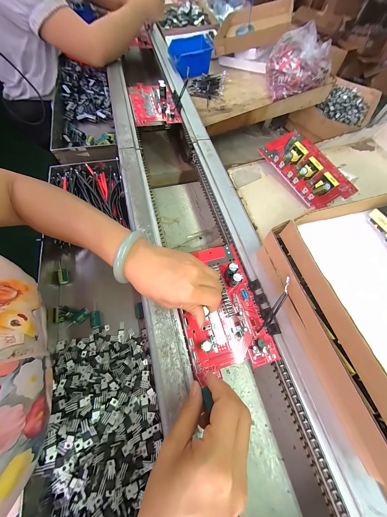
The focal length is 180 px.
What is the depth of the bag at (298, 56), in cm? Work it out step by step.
Edge pixels: (313, 21), (273, 100)
Actual size ≈ 25.5 cm
Size in pixels = √((313 − 273)² + (100 − 21)²) = 89 px
Depth = focal length × actual size ÷ size in pixels = 180 × 25.5 ÷ 89 = 51.6 cm
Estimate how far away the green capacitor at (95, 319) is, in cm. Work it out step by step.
Edge pixels: (95, 310), (95, 328)
Actual size ≈ 3.0 cm
Size in pixels = 328 − 310 = 18 px
Depth = focal length × actual size ÷ size in pixels = 180 × 3.0 ÷ 18 = 30.0 cm
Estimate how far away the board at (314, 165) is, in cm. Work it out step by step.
Edge pixels: (284, 134), (346, 199)
Actual size ≈ 19.5 cm
Size in pixels = √((346 − 284)² + (199 − 134)²) = 90 px
Depth = focal length × actual size ÷ size in pixels = 180 × 19.5 ÷ 90 = 39.0 cm
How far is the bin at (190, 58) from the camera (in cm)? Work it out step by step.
Edge pixels: (191, 35), (191, 78)
Actual size ≈ 14.6 cm
Size in pixels = 78 − 35 = 43 px
Depth = focal length × actual size ÷ size in pixels = 180 × 14.6 ÷ 43 = 61.1 cm
